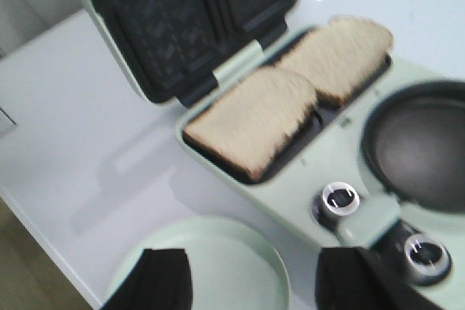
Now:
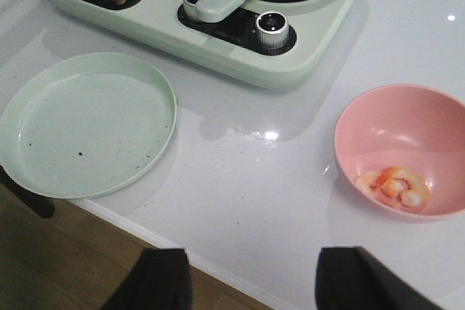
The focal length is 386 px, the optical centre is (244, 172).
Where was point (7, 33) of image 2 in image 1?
[140, 165]
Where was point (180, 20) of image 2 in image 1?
[314, 214]
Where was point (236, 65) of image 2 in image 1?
hidden
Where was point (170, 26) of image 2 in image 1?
[302, 219]
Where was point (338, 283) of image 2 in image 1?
on the gripper
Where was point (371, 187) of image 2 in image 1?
out of view
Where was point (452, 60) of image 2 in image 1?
out of view
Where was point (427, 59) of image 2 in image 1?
out of view
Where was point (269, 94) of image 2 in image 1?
hidden
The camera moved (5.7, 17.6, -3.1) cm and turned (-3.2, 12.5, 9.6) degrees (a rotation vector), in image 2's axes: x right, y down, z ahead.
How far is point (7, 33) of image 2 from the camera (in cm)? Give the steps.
Match in image 1: (140, 165)
Lens distortion: small
With the camera's turn undone = (140, 165) rotated by (3.2, -12.5, -9.6) degrees = (41, 168)
Parallax in y = 168 − 33 = 135 px
Pixels from centre = 168 − 172 = -4 px
Depth = (focal length × move down − pixels from centre × move ahead) / parallax = (386 × 17.6 − (-4) × (-3.1)) / 135 = (6793.6 − 12.4) / 135 = 6781.2 / 135 = 50.2 cm
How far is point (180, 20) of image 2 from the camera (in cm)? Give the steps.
Match in image 1: (314, 214)
Lens distortion: small
With the camera's turn undone = (314, 214) rotated by (3.2, -12.5, -9.6) degrees = (233, 187)
Parallax in y = 187 − 20 = 167 px
Pixels from centre = 187 − 172 = 15 px
Depth = (focal length × move down − pixels from centre × move ahead) / parallax = (386 × 17.6 − 15 × (-3.1)) / 167 = (6793.6 − (-46.5)) / 167 = 6840.1 / 167 = 41.0 cm
